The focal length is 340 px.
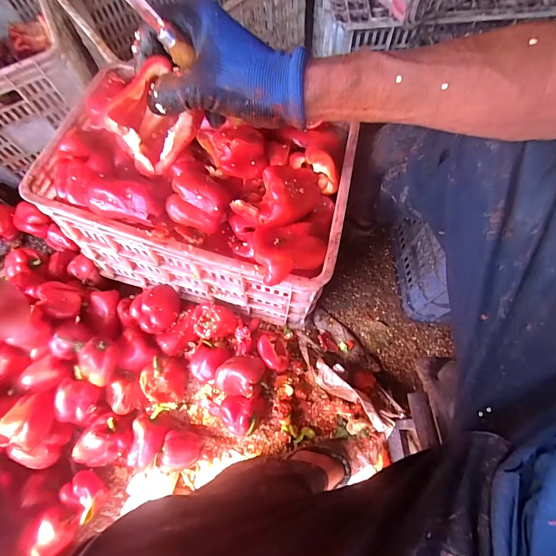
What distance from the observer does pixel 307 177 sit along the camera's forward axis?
55.2 centimetres

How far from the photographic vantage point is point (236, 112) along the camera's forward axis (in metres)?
0.281

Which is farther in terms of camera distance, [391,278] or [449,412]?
[391,278]

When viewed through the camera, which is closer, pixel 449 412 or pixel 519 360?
pixel 519 360

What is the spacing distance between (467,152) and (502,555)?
0.369 metres

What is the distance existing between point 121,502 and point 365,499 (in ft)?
1.886

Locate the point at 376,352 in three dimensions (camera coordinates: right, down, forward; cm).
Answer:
(21.6, 16.3, 74.9)

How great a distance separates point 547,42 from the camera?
0.253 metres

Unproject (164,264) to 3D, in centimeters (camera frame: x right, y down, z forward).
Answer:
(-20.5, -2.4, 61.3)

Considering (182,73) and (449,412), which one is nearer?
(182,73)

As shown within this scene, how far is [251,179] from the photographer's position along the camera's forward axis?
1.796 ft

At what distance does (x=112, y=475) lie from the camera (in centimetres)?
69.5

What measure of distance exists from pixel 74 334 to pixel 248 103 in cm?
64.0

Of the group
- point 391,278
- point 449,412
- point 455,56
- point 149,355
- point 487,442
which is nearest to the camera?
point 455,56

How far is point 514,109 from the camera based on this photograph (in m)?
0.275

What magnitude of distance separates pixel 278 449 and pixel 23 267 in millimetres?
701

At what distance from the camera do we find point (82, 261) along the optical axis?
77.5 cm

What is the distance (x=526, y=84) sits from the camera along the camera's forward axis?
0.259m

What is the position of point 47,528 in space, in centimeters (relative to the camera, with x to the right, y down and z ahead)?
(-39.9, 43.3, 58.2)

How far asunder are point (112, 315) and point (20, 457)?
30.0 cm

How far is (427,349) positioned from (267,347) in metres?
0.357

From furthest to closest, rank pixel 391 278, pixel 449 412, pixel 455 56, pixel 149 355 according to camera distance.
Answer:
pixel 391 278 → pixel 149 355 → pixel 449 412 → pixel 455 56

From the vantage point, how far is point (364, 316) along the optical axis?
0.780 metres
